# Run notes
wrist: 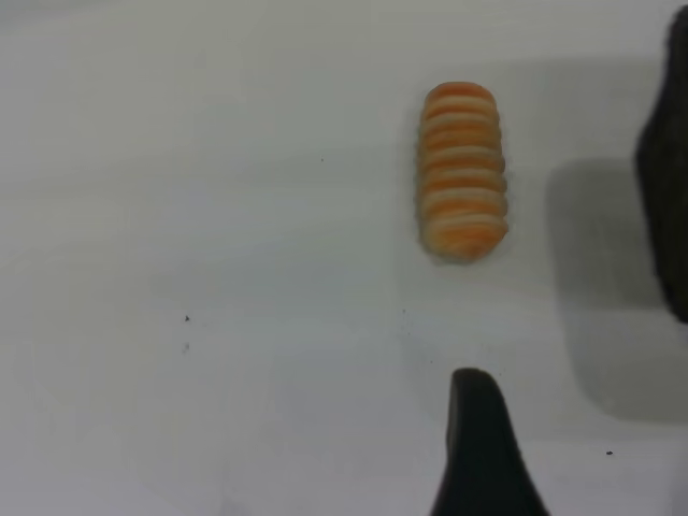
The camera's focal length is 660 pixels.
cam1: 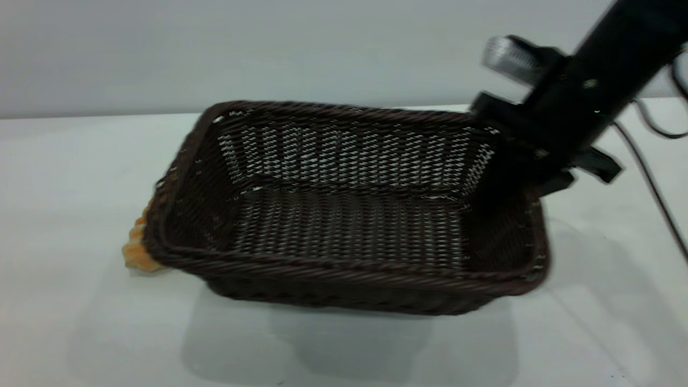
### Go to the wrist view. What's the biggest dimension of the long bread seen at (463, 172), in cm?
14.5 centimetres

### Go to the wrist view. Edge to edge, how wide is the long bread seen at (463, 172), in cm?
6.6 centimetres

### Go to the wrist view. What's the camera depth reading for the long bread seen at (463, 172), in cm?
47.9 centimetres

